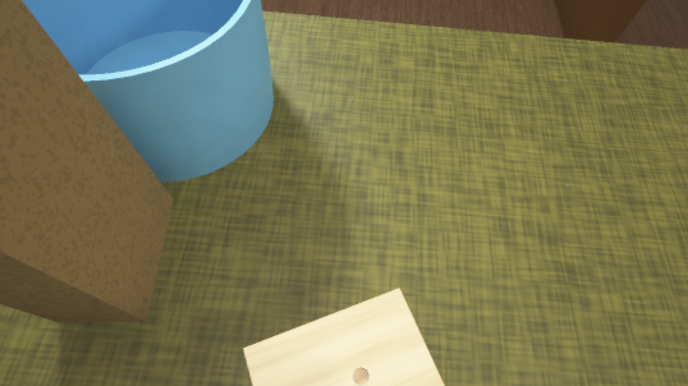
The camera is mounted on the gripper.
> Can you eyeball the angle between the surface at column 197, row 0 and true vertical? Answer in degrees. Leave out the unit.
3
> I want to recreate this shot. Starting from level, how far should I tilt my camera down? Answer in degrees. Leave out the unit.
59
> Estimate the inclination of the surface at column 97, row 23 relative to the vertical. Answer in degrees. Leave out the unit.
3
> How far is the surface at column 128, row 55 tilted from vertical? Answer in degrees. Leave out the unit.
90
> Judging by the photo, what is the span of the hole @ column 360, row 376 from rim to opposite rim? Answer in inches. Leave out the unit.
0.3
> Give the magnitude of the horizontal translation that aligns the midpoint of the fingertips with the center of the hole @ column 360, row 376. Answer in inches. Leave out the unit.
1.2
